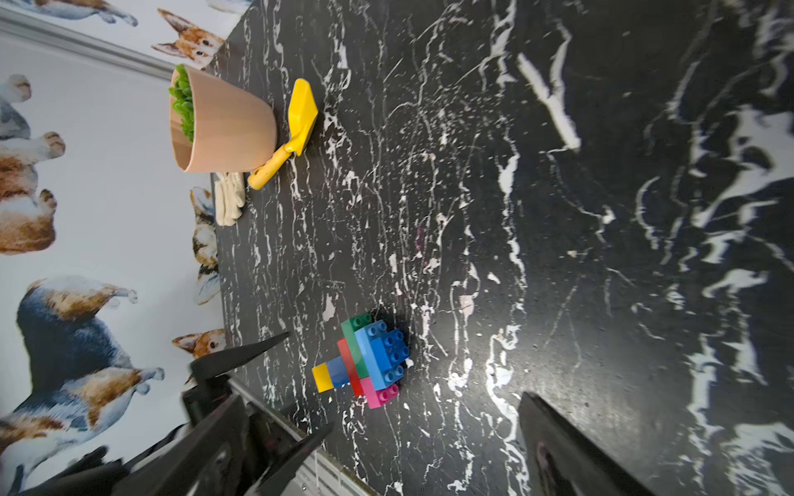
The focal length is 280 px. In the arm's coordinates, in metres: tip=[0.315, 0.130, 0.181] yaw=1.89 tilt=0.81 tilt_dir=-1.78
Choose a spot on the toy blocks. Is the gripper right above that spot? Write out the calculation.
Toy blocks: at (364, 361)
Going straight down, the gripper lands at: (531, 306)
Error right in the picture ≈ -0.154 m
Error up in the picture ≈ -0.080 m
Picture right, in the arm's axes = (cos(yaw), sin(yaw)) = (cos(1.89), sin(1.89)) = (-0.314, 0.949)
Picture up, in the arm's axes = (-sin(yaw), cos(yaw)) = (-0.949, -0.314)
Move = error right * picture right + error up * picture up = -0.154 * (-0.314, 0.949) + (-0.080) * (-0.949, -0.314) = (0.124, -0.121) m
Goal = tip + move = (0.315, 0.130) + (0.124, -0.121) = (0.439, 0.009) m
Length of the move = sqrt(0.124^2 + (-0.121)^2) = 0.173 m
Lined up (within 0.02 m)? 0.173 >= 0.02, so no
